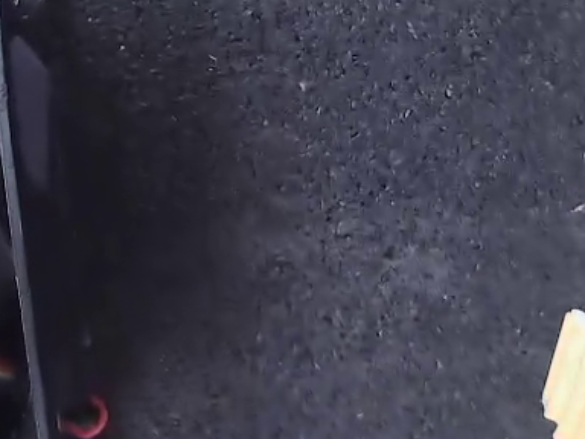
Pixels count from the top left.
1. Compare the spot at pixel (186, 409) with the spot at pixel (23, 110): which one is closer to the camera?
the spot at pixel (23, 110)
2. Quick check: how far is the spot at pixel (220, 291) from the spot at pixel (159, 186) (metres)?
0.020 metres
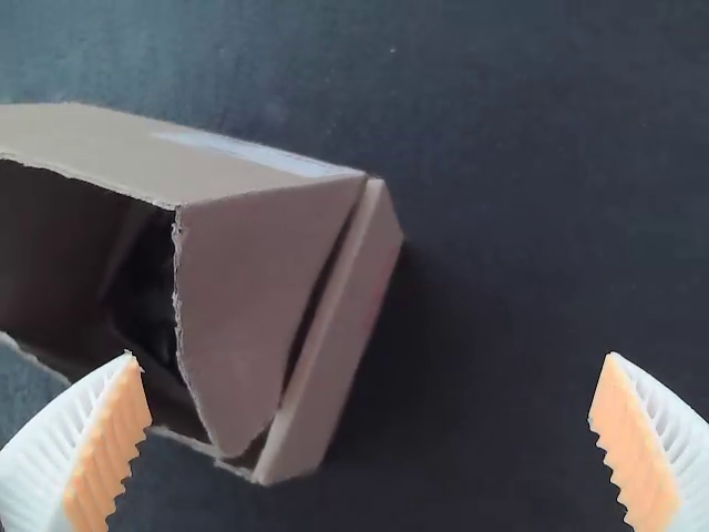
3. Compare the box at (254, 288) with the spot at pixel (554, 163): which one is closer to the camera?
the box at (254, 288)
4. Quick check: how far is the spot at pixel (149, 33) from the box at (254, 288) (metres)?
0.302 metres
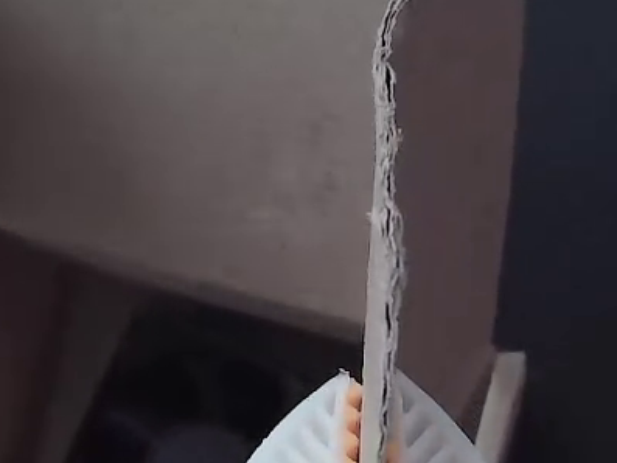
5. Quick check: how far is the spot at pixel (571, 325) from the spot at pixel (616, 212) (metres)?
0.043 metres
